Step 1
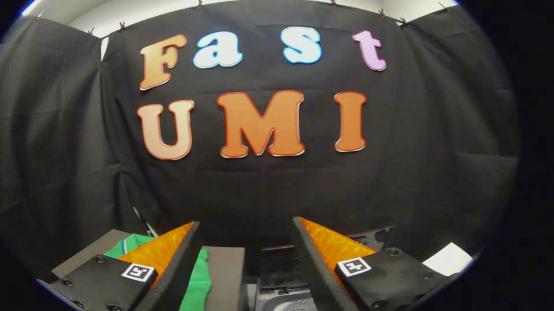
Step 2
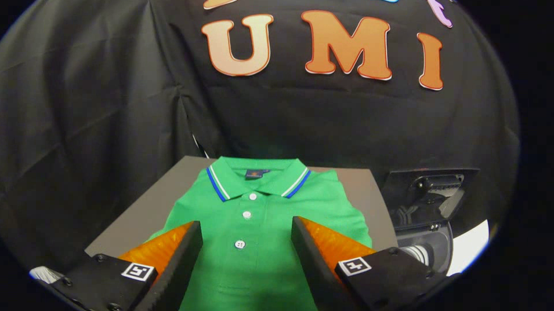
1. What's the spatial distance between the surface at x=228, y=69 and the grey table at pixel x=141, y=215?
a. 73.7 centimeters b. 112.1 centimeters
a
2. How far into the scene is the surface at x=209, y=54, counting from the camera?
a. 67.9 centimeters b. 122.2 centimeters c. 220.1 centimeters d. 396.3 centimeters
a
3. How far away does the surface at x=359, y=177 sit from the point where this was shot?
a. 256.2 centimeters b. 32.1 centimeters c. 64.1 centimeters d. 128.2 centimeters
b
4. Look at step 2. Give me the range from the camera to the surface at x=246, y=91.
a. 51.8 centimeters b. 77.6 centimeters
b
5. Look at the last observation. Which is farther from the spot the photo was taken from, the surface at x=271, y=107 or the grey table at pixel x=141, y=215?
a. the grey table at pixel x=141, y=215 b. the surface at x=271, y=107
b
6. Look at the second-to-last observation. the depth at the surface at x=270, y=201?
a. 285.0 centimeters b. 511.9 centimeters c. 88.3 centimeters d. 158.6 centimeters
c
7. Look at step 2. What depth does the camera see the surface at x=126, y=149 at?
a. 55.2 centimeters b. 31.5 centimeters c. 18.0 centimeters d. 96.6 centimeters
a
